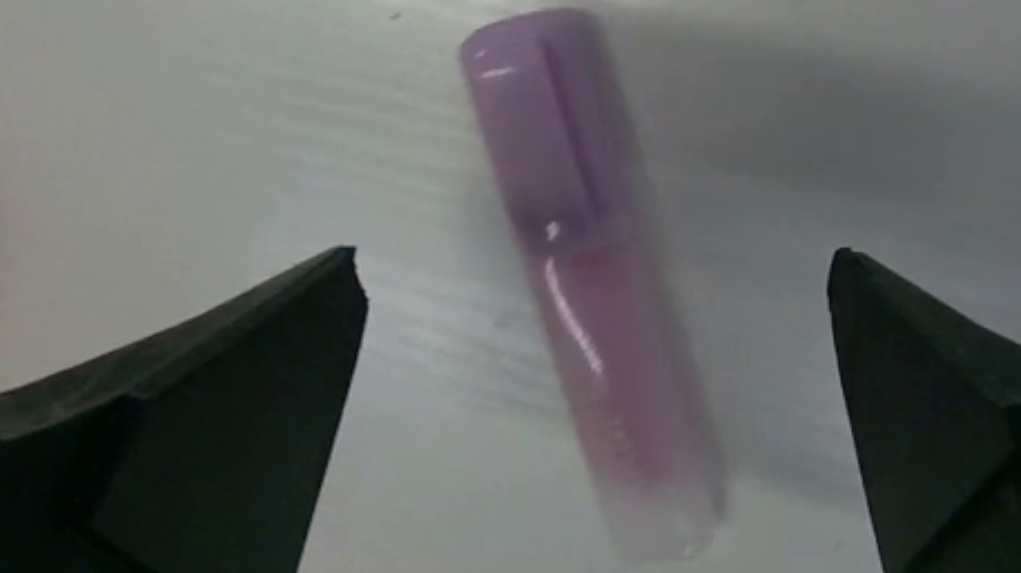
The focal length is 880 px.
**Does the pink stick @ x=591, y=286 stretch wider than 10 mm? Return JSON.**
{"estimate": true}

**Looking at this photo, what's the depth of the pink stick @ x=591, y=286? Measure in mm. A rough figure will do. Return JSON.**
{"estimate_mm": 172}

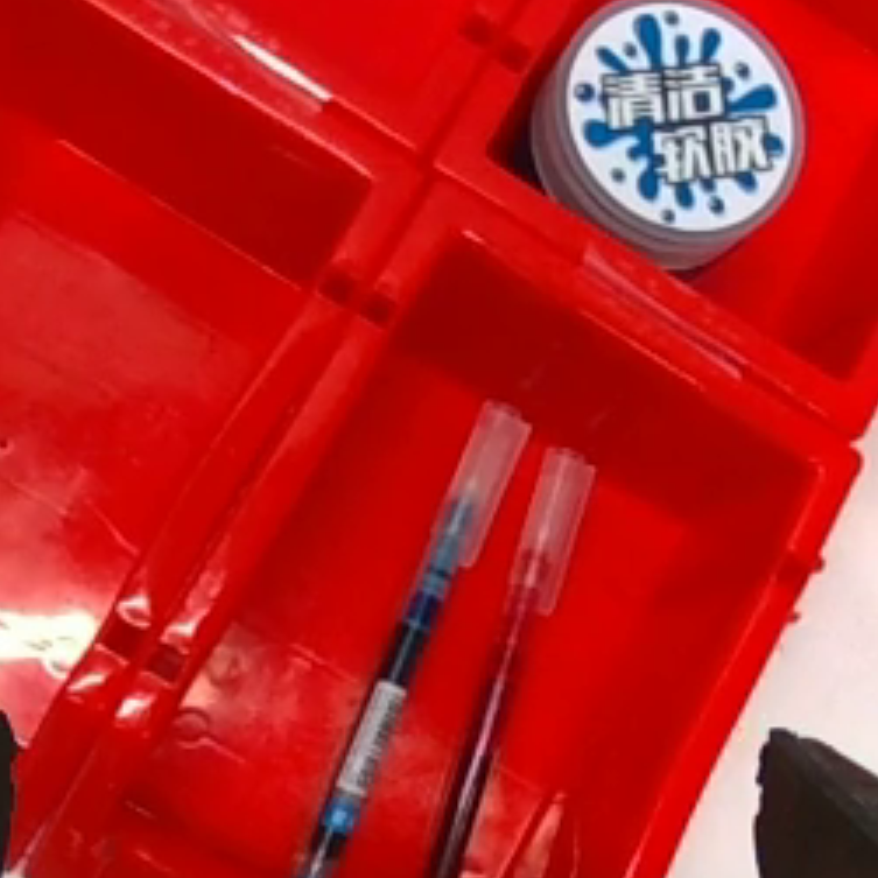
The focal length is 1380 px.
**Does the roll @ x=669, y=124 stretch wider than 47 mm? Return JSON.**
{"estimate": true}

**Looking at this photo, what's the depth of the roll @ x=669, y=124? Measure in mm. A rough figure will do. Return JSON.**
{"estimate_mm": 323}

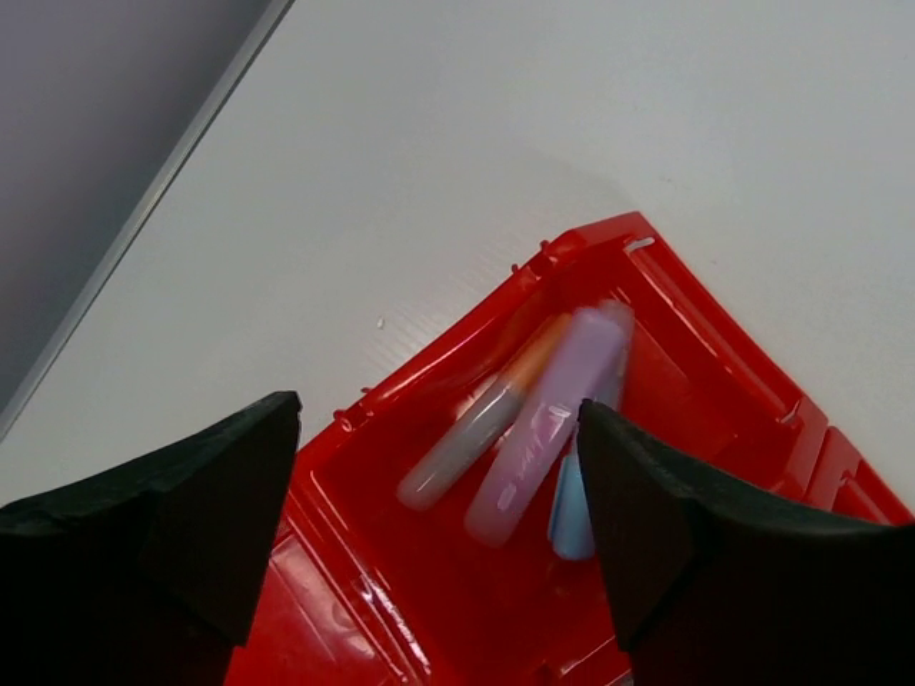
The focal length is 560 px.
**Does the grey stick @ x=472, y=429 stretch wider than 8 mm? Return JSON.**
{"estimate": true}

**Looking at this photo, what's the depth of the pink stick @ x=551, y=422? Measure in mm. A rough figure will do. Return JSON.**
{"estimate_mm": 242}

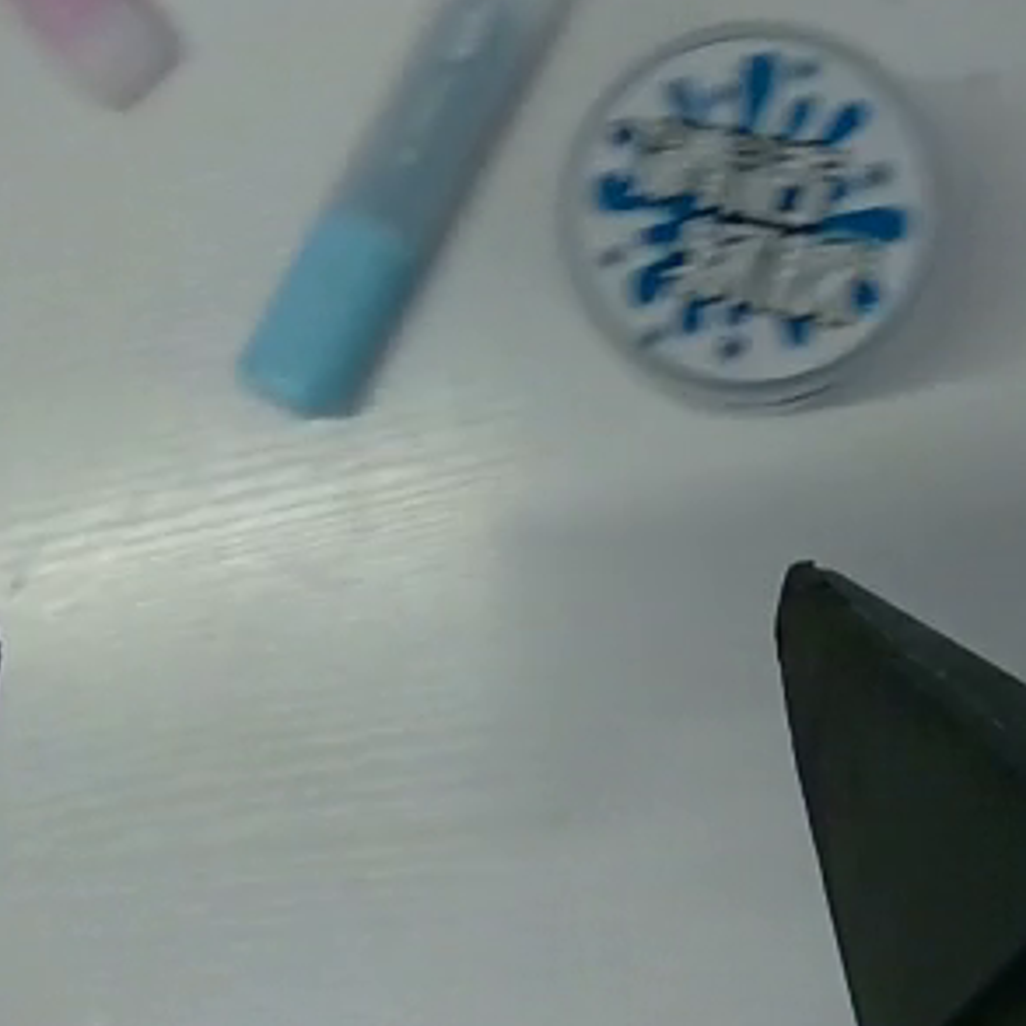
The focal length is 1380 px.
**Does the blue-white tape roll @ x=744, y=215 stretch wider than 100 mm? Return JSON.**
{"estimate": false}

**Looking at this photo, what's the depth of the blue-white tape roll @ x=744, y=215? Measure in mm. A rough figure will do. Return JSON.**
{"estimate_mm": 228}

